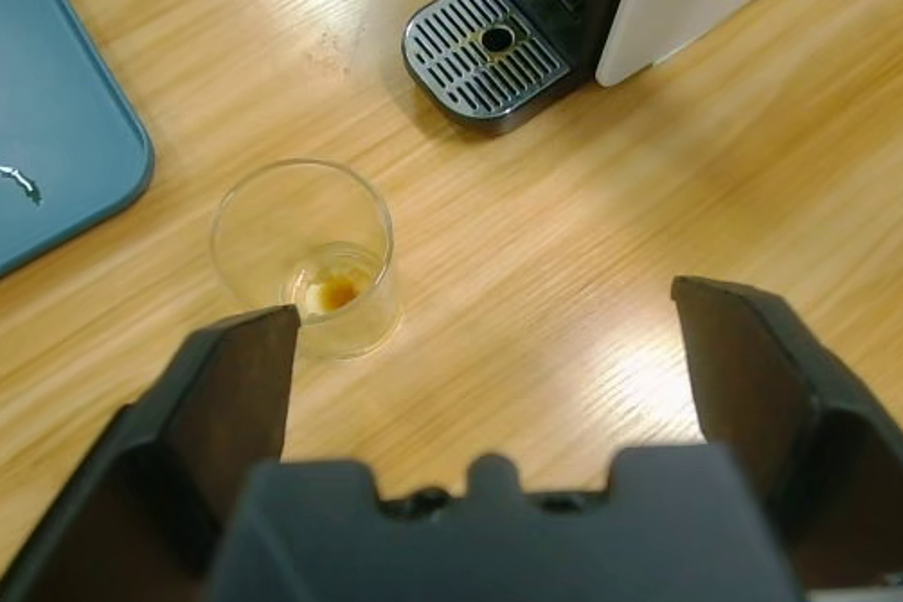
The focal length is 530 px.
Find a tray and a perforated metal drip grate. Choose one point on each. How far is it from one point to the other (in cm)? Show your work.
Tray: pixel (20, 142), depth ~ 29.8 cm
Perforated metal drip grate: pixel (472, 47), depth ~ 30.6 cm
Gap across the image ~ 26.2 cm
Depth gap = 30.6 - 29.8 = 0.8 cm
Distance = sqrt(gap across the image**2 + depth gap**2) = sqrt(26.2**2 + 0.8**2) = 26.2 cm
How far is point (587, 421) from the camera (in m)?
0.288
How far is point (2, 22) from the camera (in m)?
0.314
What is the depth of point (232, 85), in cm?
31.8
